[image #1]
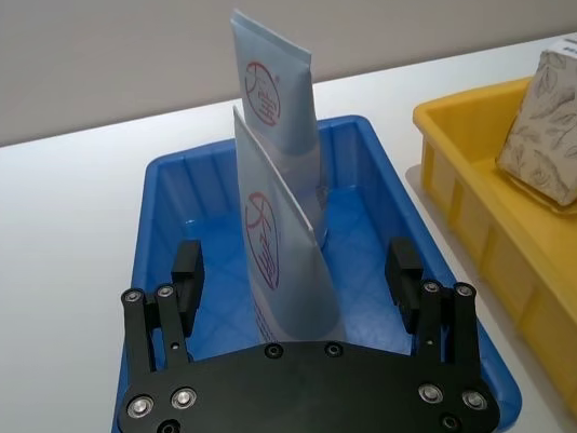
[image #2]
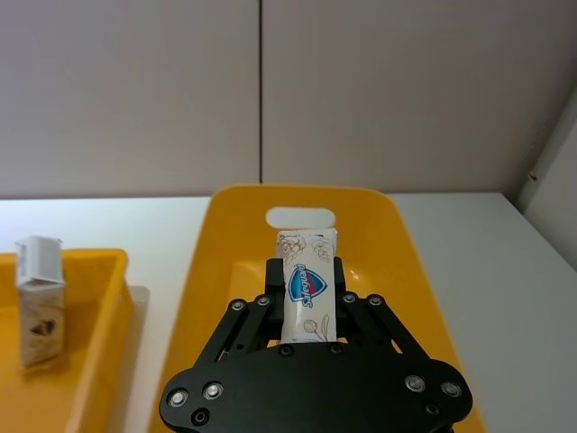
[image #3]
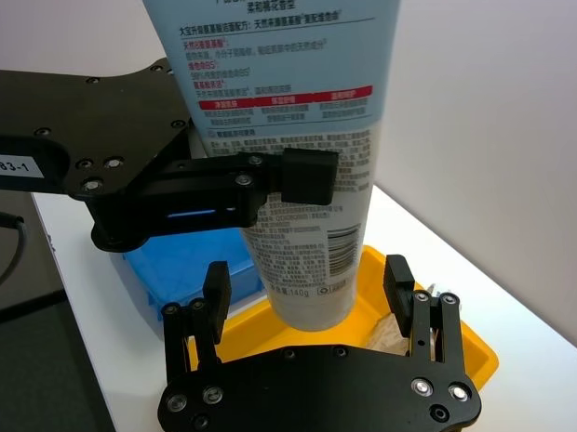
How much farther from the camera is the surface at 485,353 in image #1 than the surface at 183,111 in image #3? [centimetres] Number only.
8.4
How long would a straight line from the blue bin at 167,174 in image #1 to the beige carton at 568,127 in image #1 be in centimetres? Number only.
30.7
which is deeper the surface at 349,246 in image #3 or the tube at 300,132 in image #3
surface at 349,246 in image #3
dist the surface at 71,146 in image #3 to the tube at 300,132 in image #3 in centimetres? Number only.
6.7
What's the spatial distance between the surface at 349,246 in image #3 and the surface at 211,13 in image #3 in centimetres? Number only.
9.7
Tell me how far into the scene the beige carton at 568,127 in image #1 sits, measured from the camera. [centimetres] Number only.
30.6
